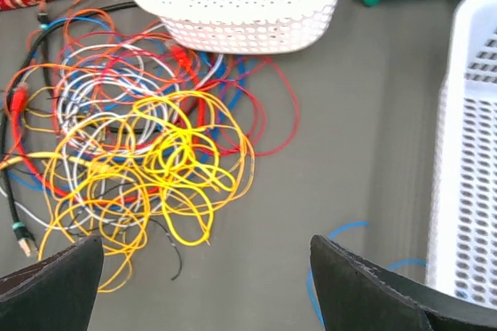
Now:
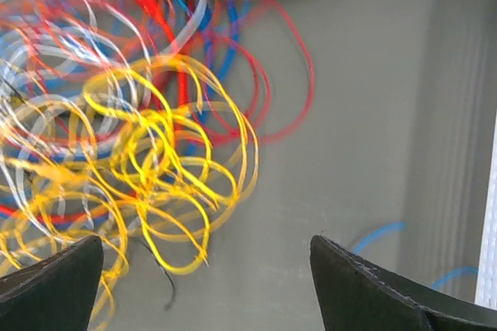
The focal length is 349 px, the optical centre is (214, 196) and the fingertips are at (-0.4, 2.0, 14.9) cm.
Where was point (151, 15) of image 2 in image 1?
[184, 66]
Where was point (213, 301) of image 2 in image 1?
[212, 273]
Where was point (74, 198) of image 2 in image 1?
[114, 187]
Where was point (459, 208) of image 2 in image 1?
[411, 213]
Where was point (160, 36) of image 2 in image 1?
[189, 80]
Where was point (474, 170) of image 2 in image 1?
[422, 184]
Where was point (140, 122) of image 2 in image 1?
[168, 135]
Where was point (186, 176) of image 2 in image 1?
[198, 174]
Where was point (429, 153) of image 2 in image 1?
[387, 171]
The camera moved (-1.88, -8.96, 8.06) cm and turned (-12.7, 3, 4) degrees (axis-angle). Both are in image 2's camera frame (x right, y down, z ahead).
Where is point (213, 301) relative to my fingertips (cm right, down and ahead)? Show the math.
In image 1: (212, 273)
Lens distortion: small
Without the rotation = (212, 273) rotated by (12.7, -3, -4) degrees = (196, 195)
Shift in y = 195 - 301 = -106 px
Pixels from centre = 195 - 196 = -1 px
Depth = (focal length * move down - pixels from centre * move ahead) / shift = (349 * (-8.96) - (-1) * 8.06) / (-106) = (-3127.04 - (-8.06)) / (-106) = -3118.98 / (-106) = 29.4 cm
Right of the camera = (x - centre x) * depth / focal length = (213 - 214) * 29.4 / 349 = -0.1 cm
Down from the camera = (y - centre y) * depth / focal length = (301 - 196) * 29.4 / 349 = 8.8 cm
Offset = (right, down, depth) - fingertips = (-0.1, 8.8, 29.4) - (-0.4, 2.0, 14.9) = (0.3, 6.8, 14.5) cm
Would closing now pinch that exact spot? no
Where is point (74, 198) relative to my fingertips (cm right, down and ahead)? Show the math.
In image 1: (114, 187)
Lens distortion: small
Without the rotation = (114, 187) rotated by (12.7, -3, -4) degrees = (87, 115)
Shift in y = 115 - 198 = -83 px
Pixels from centre = 115 - 196 = -81 px
Depth = (focal length * move down - pixels from centre * move ahead) / shift = (349 * (-8.96) - (-81) * 8.06) / (-83) = (-3127.04 - (-652.86)) / (-83) = -2474.18 / (-83) = 29.8 cm
Right of the camera = (x - centre x) * depth / focal length = (74 - 214) * 29.8 / 349 = -12.0 cm
Down from the camera = (y - centre y) * depth / focal length = (198 - 196) * 29.8 / 349 = 0.2 cm
Offset = (right, down, depth) - fingertips = (-12.0, 0.2, 29.8) - (-0.4, 2.0, 14.9) = (-11.6, -1.8, 14.9) cm
Would closing now pinch that exact spot? no
